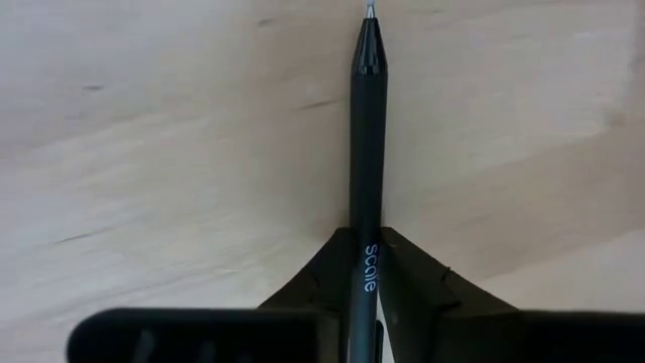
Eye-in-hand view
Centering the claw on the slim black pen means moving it 0 cm right and 3 cm up.
